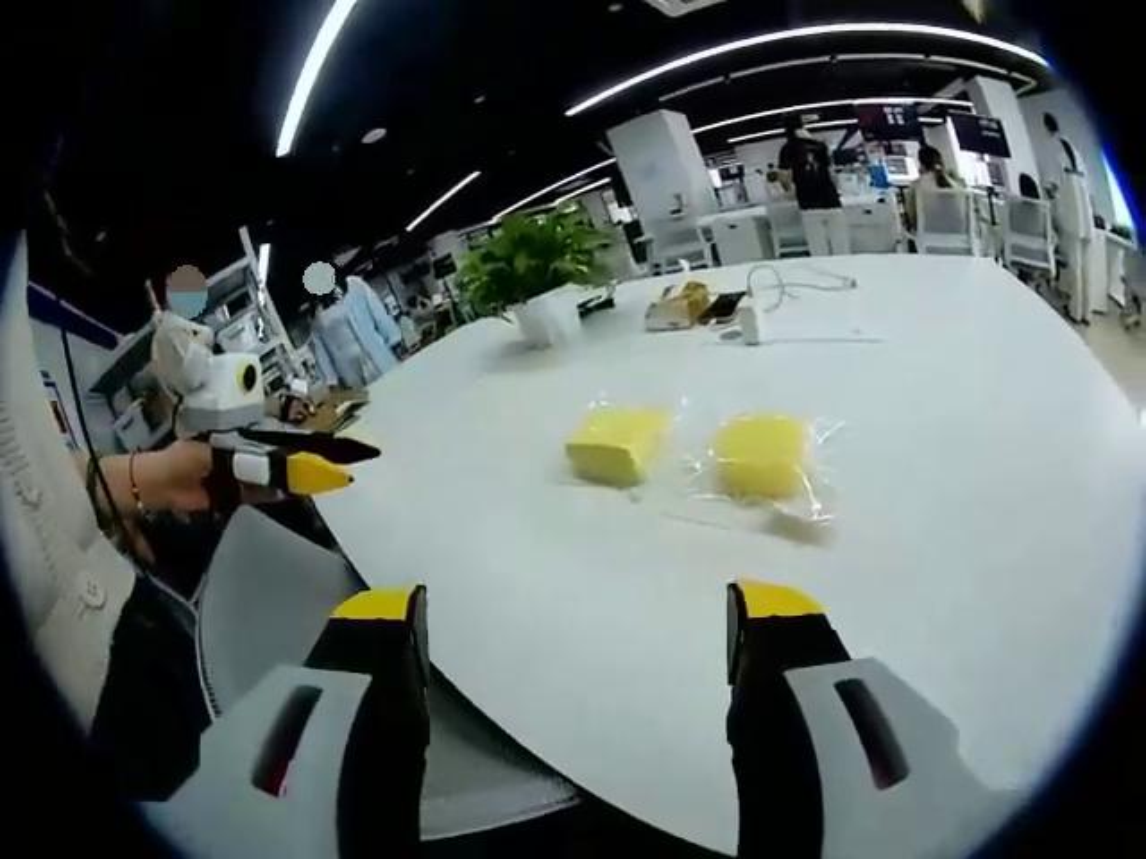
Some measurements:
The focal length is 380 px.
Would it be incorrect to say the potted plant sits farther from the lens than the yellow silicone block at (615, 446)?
No.
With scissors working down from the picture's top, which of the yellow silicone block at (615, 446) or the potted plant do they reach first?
The potted plant.
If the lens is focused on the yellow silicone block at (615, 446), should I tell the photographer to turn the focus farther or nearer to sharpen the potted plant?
Farther.
